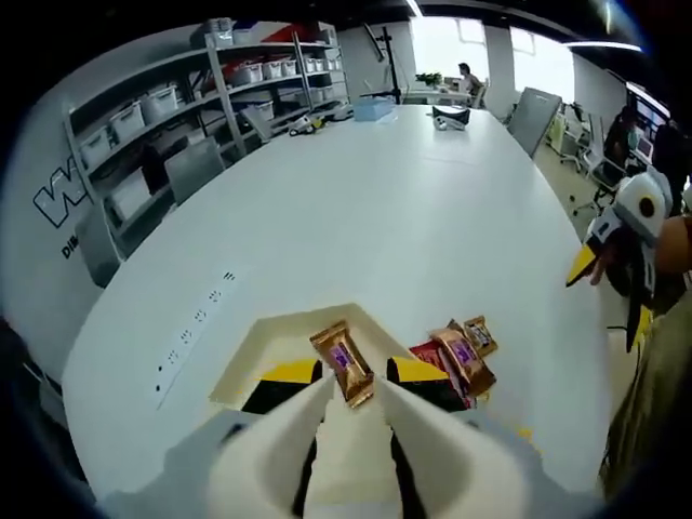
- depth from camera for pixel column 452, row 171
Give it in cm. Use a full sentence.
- Looking through the camera, pixel column 452, row 171 is about 47.9cm away.
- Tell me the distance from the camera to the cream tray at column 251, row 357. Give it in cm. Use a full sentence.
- From the look of it, the cream tray at column 251, row 357 is 21.6cm from the camera.
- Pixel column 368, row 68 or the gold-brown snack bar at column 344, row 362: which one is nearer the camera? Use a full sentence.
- Between pixel column 368, row 68 and the gold-brown snack bar at column 344, row 362, the one that comes first in depth is the gold-brown snack bar at column 344, row 362.
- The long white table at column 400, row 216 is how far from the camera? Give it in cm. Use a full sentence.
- From the look of it, the long white table at column 400, row 216 is 37.7cm from the camera.
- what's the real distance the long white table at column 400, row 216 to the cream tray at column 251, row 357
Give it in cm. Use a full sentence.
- distance from the long white table at column 400, row 216 to the cream tray at column 251, row 357 is roughly 30.8cm
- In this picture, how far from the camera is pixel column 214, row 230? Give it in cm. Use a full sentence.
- The camera sees pixel column 214, row 230 at a depth of 46.4cm.
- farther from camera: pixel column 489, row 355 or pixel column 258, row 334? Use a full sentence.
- Depth comparison of pixel column 489, row 355 and pixel column 258, row 334: the farther is pixel column 258, row 334.
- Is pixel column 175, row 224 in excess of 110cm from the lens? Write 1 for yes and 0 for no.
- 0
